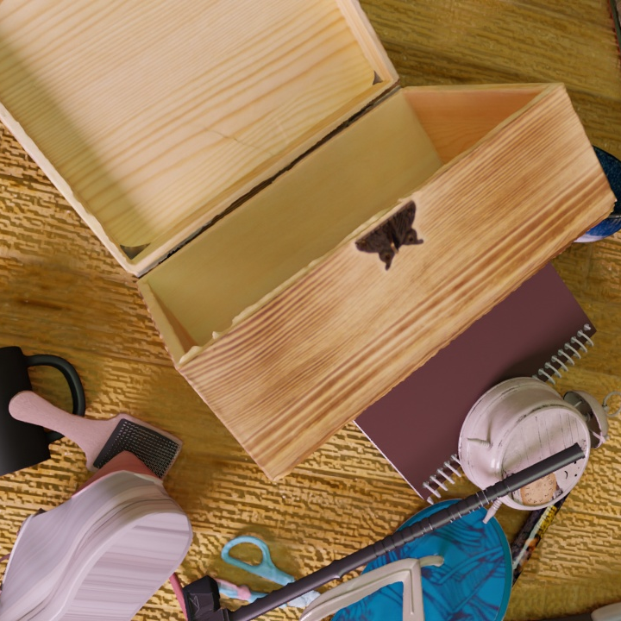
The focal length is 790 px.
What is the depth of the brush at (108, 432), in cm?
58.7
